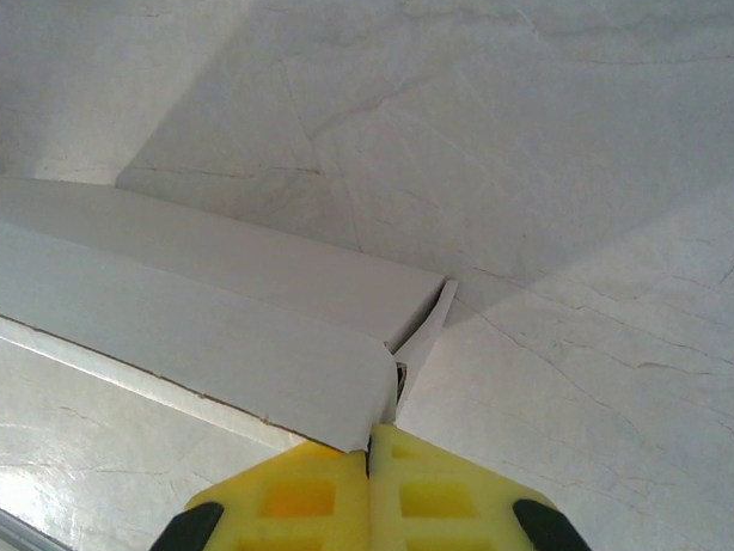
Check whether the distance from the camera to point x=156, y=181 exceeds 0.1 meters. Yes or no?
Yes
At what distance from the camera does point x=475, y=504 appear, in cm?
6.6 centimeters
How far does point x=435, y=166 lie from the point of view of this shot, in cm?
21.7 centimeters
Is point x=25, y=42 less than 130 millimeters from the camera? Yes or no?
No
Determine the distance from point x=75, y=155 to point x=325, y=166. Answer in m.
0.155 meters
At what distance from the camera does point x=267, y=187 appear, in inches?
9.4 inches
